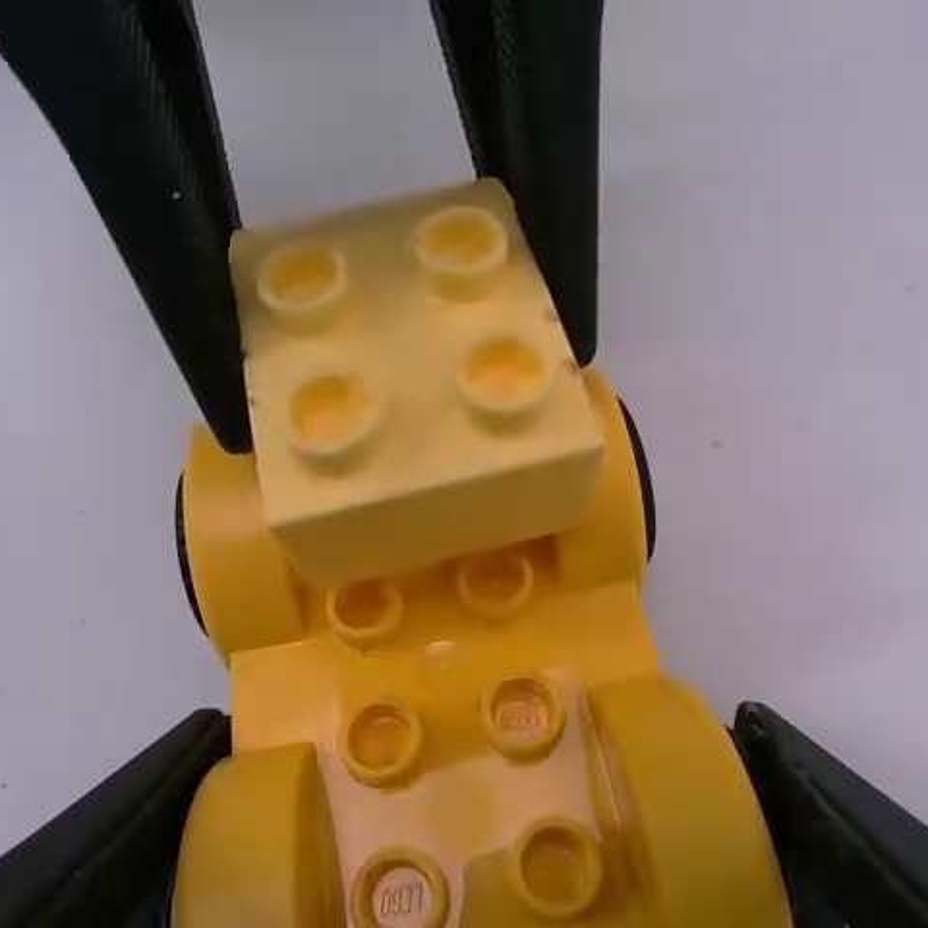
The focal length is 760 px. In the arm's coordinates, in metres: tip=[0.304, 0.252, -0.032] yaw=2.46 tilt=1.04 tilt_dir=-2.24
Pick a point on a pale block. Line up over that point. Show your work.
Pale block: pixel (414, 368)
Spot straight below the gripper: (479, 750)
Error right in the picture ≈ -0.005 m
Error up in the picture ≈ 0.027 m
Picture right, in the arm's axes = (cos(yaw), sin(yaw)) = (cos(2.46), sin(2.46)) = (-0.777, 0.630)
Picture up, in the arm's axes = (-sin(yaw), cos(yaw)) = (-0.630, -0.777)
Move = error right * picture right + error up * picture up = -0.005 * (-0.777, 0.630) + 0.027 * (-0.630, -0.777) = (-0.013, -0.024) m
New position = tip + move = (0.304, 0.252) + (-0.013, -0.024) = (0.291, 0.228) m
Distance to move = sqrt((-0.013)^2 + (-0.024)^2) = 0.027 m
Lined up to begin with (within 0.02 m)? 0.027 >= 0.02, so no
